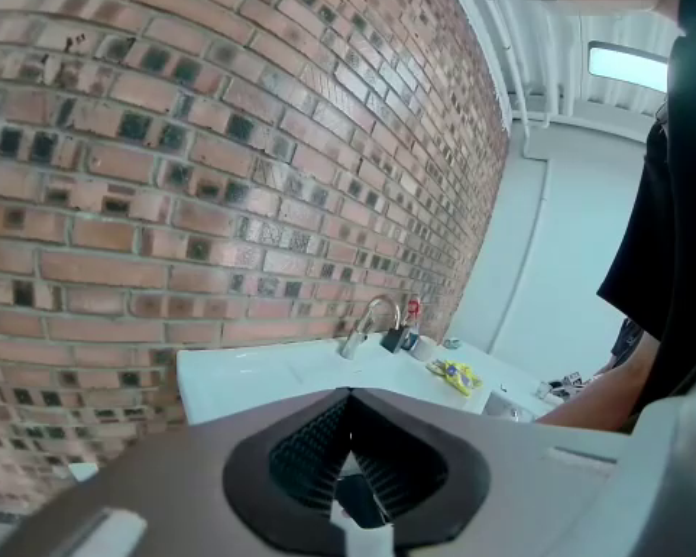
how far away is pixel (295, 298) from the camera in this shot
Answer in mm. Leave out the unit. 578
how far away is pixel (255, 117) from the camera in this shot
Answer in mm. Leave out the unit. 352
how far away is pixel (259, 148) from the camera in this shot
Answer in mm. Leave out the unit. 382
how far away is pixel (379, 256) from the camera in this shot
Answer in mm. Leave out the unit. 764
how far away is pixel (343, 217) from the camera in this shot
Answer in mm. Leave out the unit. 591
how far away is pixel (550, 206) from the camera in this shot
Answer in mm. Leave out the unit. 1283
